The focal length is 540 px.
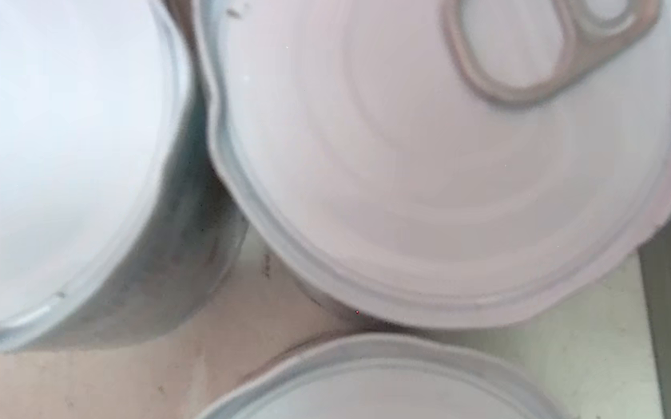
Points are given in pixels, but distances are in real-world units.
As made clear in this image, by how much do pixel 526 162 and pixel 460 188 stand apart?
0.010m

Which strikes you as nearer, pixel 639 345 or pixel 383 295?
pixel 383 295

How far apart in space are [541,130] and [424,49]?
0.066 feet

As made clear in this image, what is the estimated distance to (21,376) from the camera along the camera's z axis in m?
0.128

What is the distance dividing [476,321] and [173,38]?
0.056 m

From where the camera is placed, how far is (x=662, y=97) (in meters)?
0.080

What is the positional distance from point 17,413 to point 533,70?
0.133m

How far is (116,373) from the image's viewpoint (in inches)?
5.04

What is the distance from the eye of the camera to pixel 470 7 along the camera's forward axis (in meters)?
0.083

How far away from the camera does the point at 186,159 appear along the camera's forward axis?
82mm

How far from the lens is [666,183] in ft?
0.253

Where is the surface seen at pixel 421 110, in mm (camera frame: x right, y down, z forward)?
(12, -13, 80)

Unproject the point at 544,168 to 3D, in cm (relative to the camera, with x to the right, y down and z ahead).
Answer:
(3.0, -0.5, 7.8)

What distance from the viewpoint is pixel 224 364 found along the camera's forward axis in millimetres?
128

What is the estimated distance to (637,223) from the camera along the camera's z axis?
76 mm

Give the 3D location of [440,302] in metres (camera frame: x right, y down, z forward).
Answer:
(0.015, 0.013, 0.074)

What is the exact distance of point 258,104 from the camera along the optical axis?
7.9 cm

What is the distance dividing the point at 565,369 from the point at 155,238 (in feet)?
0.333

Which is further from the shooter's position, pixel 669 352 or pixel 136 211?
pixel 669 352

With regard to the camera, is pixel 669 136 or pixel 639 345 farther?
pixel 639 345

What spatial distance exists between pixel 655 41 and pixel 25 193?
92mm
